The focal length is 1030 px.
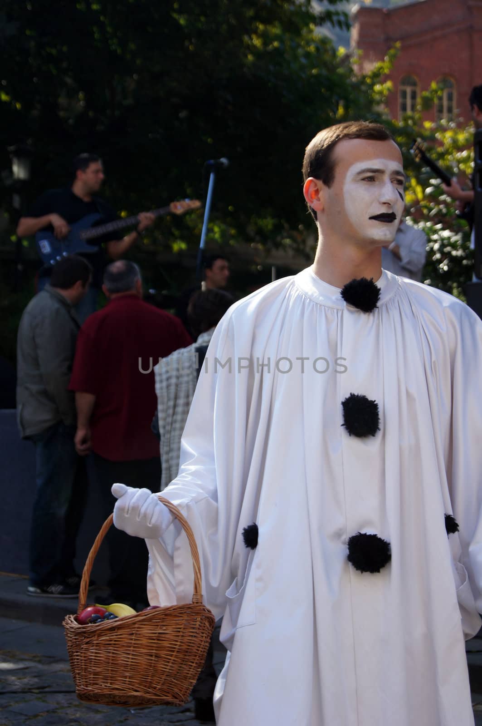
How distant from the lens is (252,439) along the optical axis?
3014 millimetres

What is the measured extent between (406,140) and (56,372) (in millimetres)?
13520

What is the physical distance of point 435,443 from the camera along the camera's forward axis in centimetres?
286

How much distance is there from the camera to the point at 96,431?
6.53 metres

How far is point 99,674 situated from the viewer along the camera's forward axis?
2855mm

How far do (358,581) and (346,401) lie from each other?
48cm

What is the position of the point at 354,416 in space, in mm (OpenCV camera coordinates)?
(309, 146, 2791)

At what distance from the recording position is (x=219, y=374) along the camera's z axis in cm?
309

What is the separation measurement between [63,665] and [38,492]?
1.53 meters

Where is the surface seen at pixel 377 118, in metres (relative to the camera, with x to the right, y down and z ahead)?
(2.29, -4.10, 17.28)

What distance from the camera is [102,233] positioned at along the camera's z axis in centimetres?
862

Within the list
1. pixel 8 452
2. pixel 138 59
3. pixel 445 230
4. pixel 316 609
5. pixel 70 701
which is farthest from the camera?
pixel 138 59

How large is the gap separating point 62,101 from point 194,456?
13.5 metres

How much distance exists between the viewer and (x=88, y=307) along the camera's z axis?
8461 millimetres

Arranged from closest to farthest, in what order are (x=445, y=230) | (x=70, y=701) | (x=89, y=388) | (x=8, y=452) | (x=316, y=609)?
(x=316, y=609), (x=70, y=701), (x=89, y=388), (x=8, y=452), (x=445, y=230)

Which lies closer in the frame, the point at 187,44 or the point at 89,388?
the point at 89,388

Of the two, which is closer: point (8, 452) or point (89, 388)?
point (89, 388)

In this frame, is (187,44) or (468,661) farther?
(187,44)

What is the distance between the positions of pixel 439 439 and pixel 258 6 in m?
14.2

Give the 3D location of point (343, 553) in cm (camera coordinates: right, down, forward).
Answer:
(28, 51, 276)

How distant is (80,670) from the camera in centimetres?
289

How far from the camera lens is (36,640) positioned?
6.12 meters

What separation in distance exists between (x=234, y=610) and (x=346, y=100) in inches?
581
